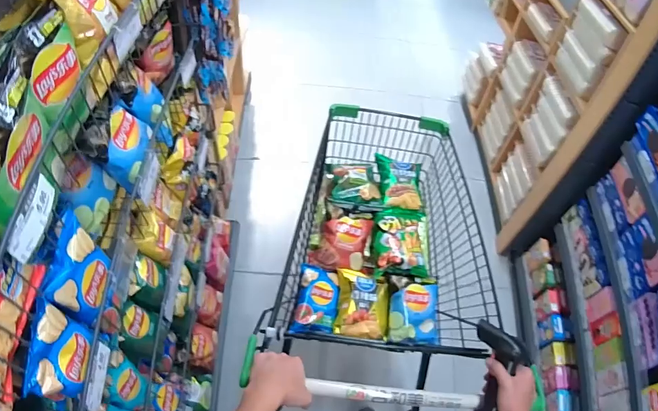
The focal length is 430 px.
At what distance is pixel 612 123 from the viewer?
1.171m

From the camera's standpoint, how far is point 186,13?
96.4 cm

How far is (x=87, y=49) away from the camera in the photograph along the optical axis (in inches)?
19.52

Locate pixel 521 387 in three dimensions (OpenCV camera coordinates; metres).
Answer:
(0.306, 0.270, 0.570)

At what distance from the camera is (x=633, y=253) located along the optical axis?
112.1cm

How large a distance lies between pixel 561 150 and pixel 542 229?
39.5 centimetres

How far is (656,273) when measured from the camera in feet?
3.251

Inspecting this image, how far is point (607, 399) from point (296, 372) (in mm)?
1201

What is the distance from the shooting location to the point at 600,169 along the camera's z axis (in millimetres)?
1327

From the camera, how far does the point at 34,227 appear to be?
0.360 metres

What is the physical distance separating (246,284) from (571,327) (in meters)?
1.341

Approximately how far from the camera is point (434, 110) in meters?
2.473

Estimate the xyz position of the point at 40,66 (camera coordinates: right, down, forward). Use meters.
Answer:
(-0.328, -0.178, 0.396)

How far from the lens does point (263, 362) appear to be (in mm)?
594

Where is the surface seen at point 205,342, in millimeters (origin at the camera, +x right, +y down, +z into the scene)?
(-408, 448, 1320)
